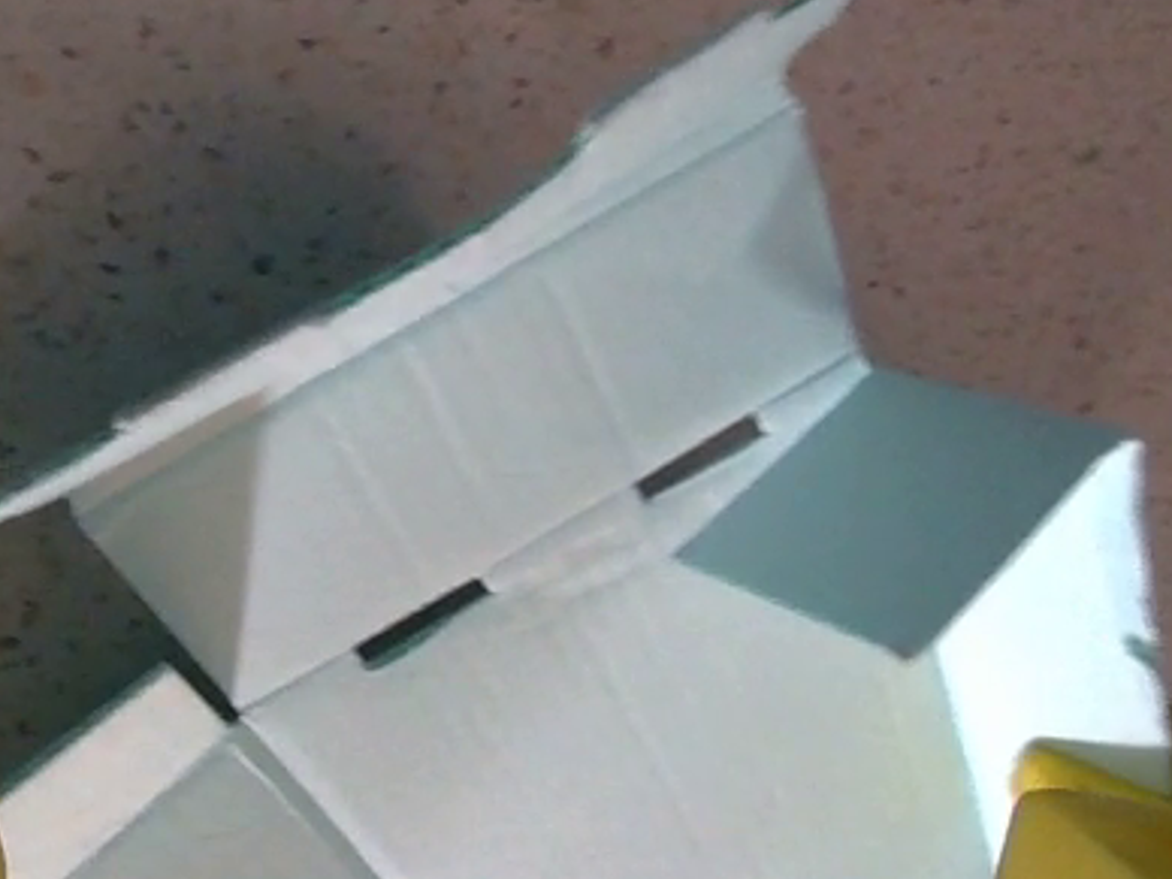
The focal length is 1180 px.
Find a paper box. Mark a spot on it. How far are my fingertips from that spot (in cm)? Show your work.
Where the fingertips would meet: at (496, 847), depth ≈ 9.3 cm
Paper box: at (632, 629), depth ≈ 17.6 cm
Ahead = object depth - fingertip depth = 17.6 - 9.3 = 8.3 cm
Right of the fingertips ≈ 2.1 cm
Down from the fingertips ≈ -0.2 cm
Straight-line distance = sqrt(ahead^2 + right^2 + down^2) = sqrt(8.3^2 + 2.1^2 + (-0.2)^2) = 8.6 cm
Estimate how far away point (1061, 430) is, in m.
0.143
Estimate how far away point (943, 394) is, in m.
0.159
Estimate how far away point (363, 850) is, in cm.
17.6
